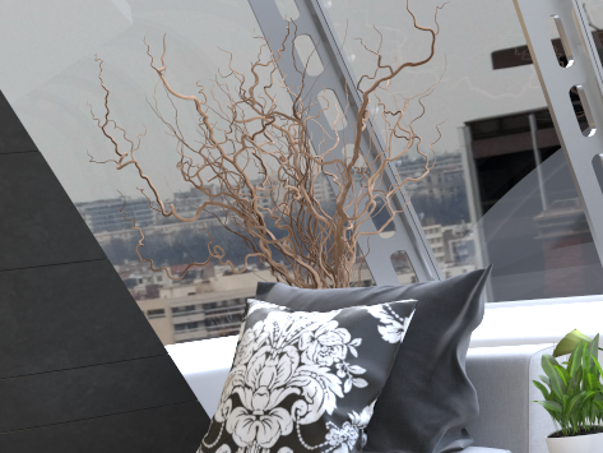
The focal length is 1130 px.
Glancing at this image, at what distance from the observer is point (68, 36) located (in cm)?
541

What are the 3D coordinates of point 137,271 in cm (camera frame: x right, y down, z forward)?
(-77, 21, 542)

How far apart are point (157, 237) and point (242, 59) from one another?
0.98 m

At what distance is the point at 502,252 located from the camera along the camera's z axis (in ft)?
17.5

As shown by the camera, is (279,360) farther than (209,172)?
No

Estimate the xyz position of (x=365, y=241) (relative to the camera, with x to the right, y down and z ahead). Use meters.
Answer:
(0.32, 0.08, 5.71)

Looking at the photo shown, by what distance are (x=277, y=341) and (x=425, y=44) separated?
7.36 ft

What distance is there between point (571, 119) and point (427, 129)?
1.07 m

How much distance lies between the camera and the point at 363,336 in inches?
132

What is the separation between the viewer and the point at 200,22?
18.3 ft

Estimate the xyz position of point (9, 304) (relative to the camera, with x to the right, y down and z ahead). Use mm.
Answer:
(-1081, 289, 4355)

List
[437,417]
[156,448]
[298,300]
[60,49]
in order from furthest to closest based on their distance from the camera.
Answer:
[60,49] → [156,448] → [298,300] → [437,417]

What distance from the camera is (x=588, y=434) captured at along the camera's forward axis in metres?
2.52

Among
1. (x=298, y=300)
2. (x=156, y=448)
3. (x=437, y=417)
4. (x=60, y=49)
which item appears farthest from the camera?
(x=60, y=49)

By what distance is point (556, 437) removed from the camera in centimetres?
255

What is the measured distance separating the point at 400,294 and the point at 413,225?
2.23 meters

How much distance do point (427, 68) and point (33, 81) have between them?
5.97ft

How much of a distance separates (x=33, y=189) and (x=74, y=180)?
97 cm

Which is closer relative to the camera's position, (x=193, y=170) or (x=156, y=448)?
(x=156, y=448)

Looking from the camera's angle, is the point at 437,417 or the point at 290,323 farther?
the point at 290,323

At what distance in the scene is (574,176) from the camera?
14.6ft

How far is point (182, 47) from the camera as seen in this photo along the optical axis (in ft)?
18.2

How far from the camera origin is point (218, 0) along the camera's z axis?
562 centimetres
